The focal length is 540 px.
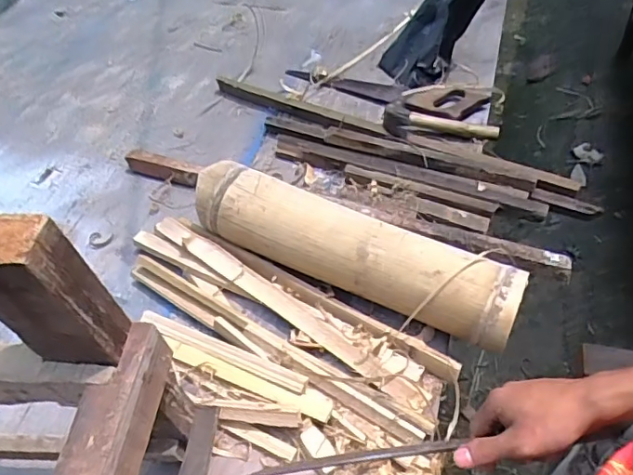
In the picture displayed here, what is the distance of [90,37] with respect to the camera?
1275mm

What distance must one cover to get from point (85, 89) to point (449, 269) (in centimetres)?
86.9

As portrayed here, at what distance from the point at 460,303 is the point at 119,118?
771 millimetres

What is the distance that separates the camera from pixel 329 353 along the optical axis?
73.5 centimetres

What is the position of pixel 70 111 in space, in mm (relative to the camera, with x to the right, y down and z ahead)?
(-480, -247, 1122)

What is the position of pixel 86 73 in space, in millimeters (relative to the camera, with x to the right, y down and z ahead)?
(-479, -343, 1200)

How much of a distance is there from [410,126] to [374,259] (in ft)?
1.148

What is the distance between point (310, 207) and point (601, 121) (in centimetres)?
180.8

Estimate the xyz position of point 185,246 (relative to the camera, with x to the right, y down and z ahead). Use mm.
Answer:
(-194, 15, 834)

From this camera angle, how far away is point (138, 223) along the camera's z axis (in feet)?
3.072

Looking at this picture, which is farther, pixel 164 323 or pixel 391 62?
pixel 391 62

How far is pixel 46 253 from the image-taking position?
360 mm

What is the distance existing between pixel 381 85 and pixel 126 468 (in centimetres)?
86.3

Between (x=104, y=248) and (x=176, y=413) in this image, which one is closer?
(x=176, y=413)

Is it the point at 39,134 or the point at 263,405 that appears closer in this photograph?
the point at 263,405

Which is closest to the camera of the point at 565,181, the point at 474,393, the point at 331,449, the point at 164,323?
the point at 331,449

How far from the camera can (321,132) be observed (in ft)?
3.212

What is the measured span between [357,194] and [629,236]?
1220 mm

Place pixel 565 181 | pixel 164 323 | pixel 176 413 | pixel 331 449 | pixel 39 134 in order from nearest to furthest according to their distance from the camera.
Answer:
1. pixel 176 413
2. pixel 331 449
3. pixel 164 323
4. pixel 565 181
5. pixel 39 134

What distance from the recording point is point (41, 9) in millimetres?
1340

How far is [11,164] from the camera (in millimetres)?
1041

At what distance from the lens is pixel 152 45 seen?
48.36 inches

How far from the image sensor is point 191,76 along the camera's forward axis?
1.153 metres
